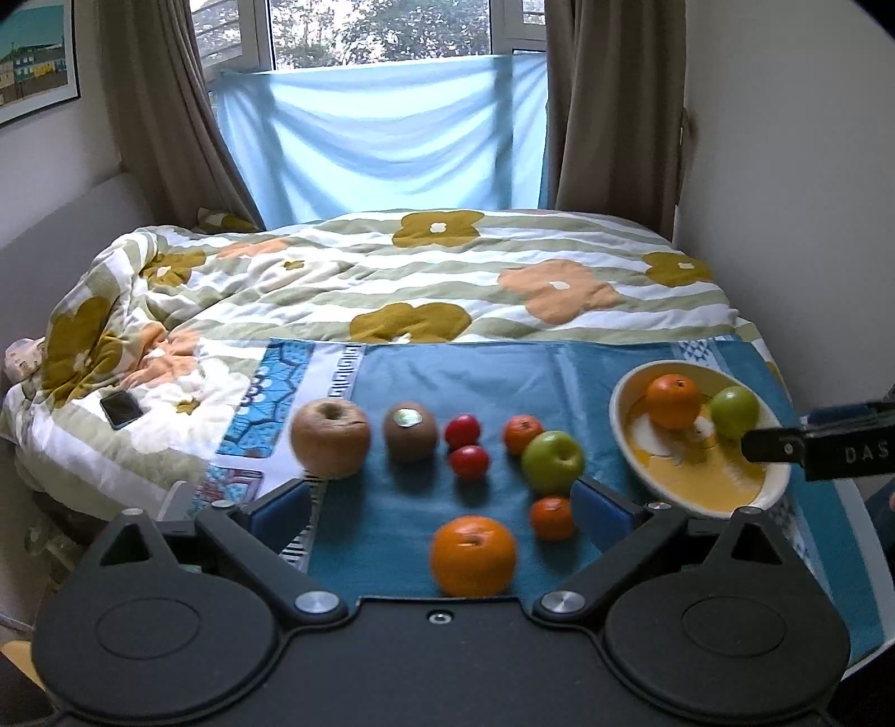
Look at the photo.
With x set to the phone's center column, would img[:, :x] contain the kiwi's center?
no
If the picture were flipped upside down, would the kiwi be below the large orange @ [473, 555]?
yes
With focus locked on the phone, does the brown apple @ [331, 438] sit in front of the focus or behind the focus?
in front of the focus
Tap the phone on its right side, camera view. Does the phone end up farther or closer, relative to the green apple @ [552, 460]?
farther
Making a two-panel strip of the green apple @ [552, 460] and the brown apple @ [331, 438] arranged as they are in the photo, which panel goes on the right, the green apple @ [552, 460] or the brown apple @ [331, 438]?
the green apple
